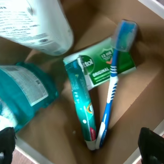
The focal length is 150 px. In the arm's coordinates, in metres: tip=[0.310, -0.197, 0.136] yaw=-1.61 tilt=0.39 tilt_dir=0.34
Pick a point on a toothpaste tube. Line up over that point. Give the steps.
Toothpaste tube: pixel (82, 104)
Going straight down, the gripper lands at: (89, 100)
Gap right in the image ≈ -0.009 m
Gap up in the image ≈ -0.005 m
Image right, in the arm's axes = (cos(yaw), sin(yaw)) = (cos(-1.61), sin(-1.61)) = (-0.039, -0.999)
Image up, in the arm's axes = (-sin(yaw), cos(yaw)) = (0.999, -0.039)
Move = gap right × image right + gap up × image up = -0.009 × (-0.039, -0.999) + (-0.005) × (0.999, -0.039) = (-0.005, 0.009) m
Goal = tip + move = (0.310, -0.197) + (-0.005, 0.009) = (0.305, -0.188) m
Distance to move = √((-0.005)² + 0.009²) = 0.010 m
Lined up to begin with (within 0.02 m)? 0.010 < 0.02, so yes
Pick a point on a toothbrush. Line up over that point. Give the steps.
Toothbrush: pixel (111, 86)
Going straight down, the gripper lands at: (89, 100)
Gap right in the image ≈ 0.030 m
Gap up in the image ≈ 0.019 m
Image right, in the arm's axes = (cos(yaw), sin(yaw)) = (cos(-1.61), sin(-1.61)) = (-0.039, -0.999)
Image up, in the arm's axes = (-sin(yaw), cos(yaw)) = (0.999, -0.039)
Move = gap right × image right + gap up × image up = 0.030 × (-0.039, -0.999) + 0.019 × (0.999, -0.039) = (0.018, -0.031) m
Goal = tip + move = (0.310, -0.197) + (0.018, -0.031) = (0.328, -0.228) m
Distance to move = √(0.018² + (-0.031)²) = 0.036 m
Lined up to begin with (within 0.02 m)? 0.036 ≥ 0.02, so no
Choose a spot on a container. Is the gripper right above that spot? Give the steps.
Container: pixel (159, 86)
Going straight down, the gripper lands at: (89, 100)
Gap right in the image ≈ 0.090 m
Gap up in the image ≈ 0.022 m
Image right, in the arm's axes = (cos(yaw), sin(yaw)) = (cos(-1.61), sin(-1.61)) = (-0.039, -0.999)
Image up, in the arm's axes = (-sin(yaw), cos(yaw)) = (0.999, -0.039)
Move = gap right × image right + gap up × image up = 0.090 × (-0.039, -0.999) + 0.022 × (0.999, -0.039) = (0.018, -0.091) m
Goal = tip + move = (0.310, -0.197) + (0.018, -0.091) = (0.328, -0.288) m
Distance to move = √(0.018² + (-0.091)²) = 0.093 m
Lined up (within 0.02 m)? 0.093 ≥ 0.02, so no
